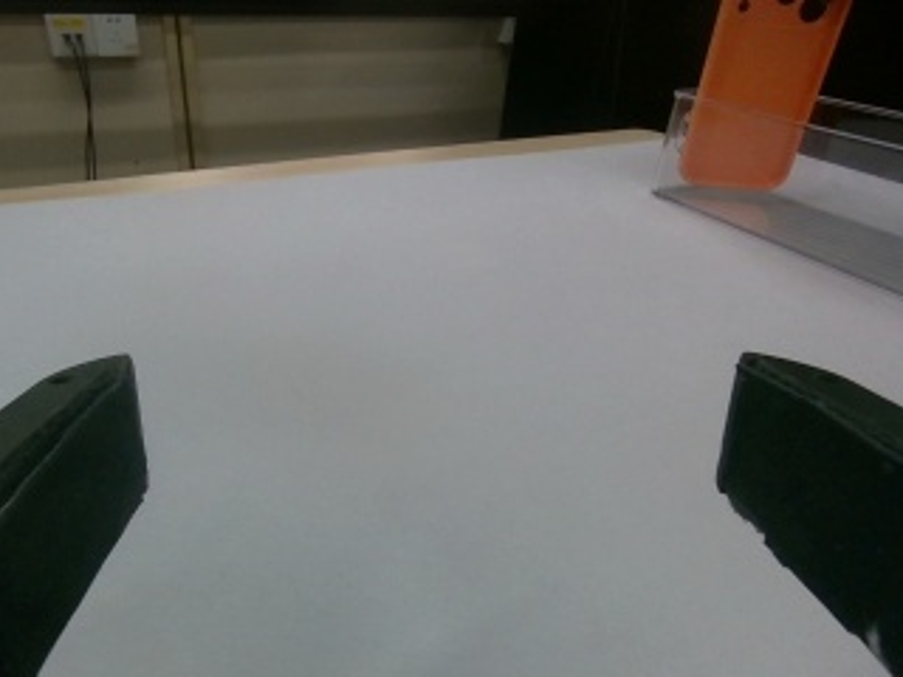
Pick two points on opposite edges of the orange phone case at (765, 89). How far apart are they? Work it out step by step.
Actual span ≈ 7.2 cm
Opposite edges: (704, 73), (813, 103)
Span in pixels = √((813 − 704)² + (103 − 73)²) = 113 px
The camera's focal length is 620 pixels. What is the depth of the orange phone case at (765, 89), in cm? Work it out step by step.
Depth = focal length × actual span / span in pixels = 620 × 7.2 / 113 = 39.5 cm
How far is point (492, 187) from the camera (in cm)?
44.6
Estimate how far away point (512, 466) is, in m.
0.21
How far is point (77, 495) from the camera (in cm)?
7.3
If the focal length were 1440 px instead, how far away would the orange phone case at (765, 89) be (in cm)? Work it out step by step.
Depth = focal length × actual span / span in pixels = 1440 × 7.2 / 113 = 91.8 cm
